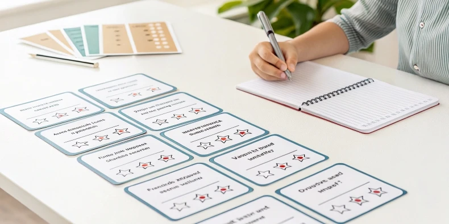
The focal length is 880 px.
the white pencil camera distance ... 1.62 m
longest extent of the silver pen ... 0.13 m
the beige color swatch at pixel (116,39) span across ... 0.06 m
